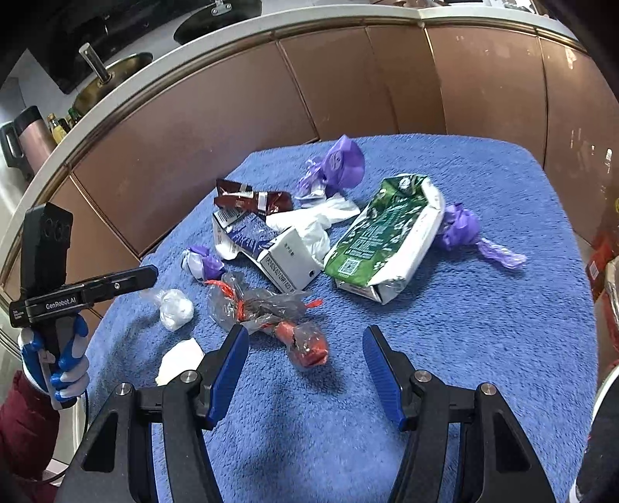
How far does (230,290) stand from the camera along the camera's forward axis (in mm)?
194

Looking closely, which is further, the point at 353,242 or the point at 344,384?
the point at 353,242

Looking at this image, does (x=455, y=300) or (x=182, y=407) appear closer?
(x=182, y=407)

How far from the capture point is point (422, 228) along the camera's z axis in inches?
5.77

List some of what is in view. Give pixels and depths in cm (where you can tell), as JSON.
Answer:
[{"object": "white-and-blue box", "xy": [286, 259], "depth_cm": 17.6}, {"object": "dark red wrapper", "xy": [252, 201], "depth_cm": 25.1}, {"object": "clear-and-red wrapper", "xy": [271, 313]}, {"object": "green carton", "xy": [383, 232], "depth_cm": 16.8}]

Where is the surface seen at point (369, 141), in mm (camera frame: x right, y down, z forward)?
(105, -211, 345)

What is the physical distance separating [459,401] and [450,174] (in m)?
0.252

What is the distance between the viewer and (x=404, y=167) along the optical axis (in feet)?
0.866

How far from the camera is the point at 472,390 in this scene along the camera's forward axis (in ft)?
0.215

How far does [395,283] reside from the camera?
140 mm

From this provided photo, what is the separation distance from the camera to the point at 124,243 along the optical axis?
472 mm

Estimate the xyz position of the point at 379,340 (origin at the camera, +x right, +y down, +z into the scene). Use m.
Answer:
(0.033, 0.032, 0.100)

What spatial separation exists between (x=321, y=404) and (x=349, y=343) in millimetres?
44

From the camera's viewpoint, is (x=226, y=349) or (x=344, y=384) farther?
(x=344, y=384)

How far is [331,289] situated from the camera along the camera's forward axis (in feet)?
0.613

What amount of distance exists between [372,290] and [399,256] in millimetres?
28

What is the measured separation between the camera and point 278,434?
0.123 m

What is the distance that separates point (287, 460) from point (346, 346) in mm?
85
